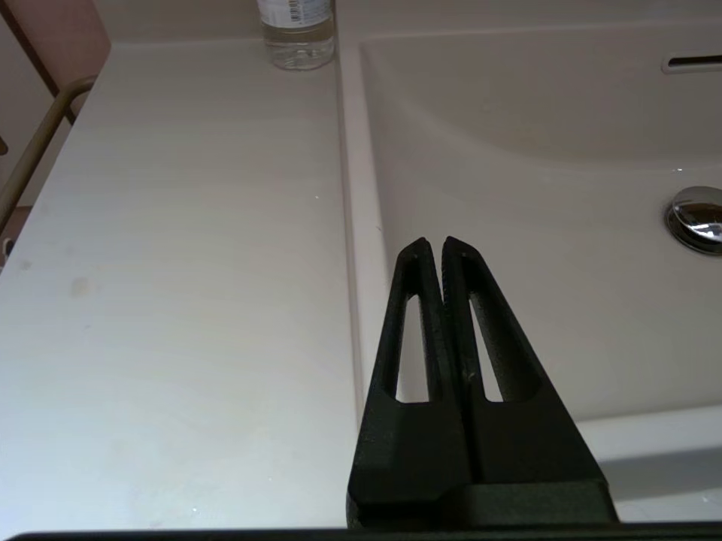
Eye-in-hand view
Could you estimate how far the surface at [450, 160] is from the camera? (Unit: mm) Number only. 419
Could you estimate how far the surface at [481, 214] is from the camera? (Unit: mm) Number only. 393
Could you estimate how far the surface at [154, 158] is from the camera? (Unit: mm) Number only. 427
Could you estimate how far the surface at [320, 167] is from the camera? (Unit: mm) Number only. 402
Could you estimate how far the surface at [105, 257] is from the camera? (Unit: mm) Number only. 360
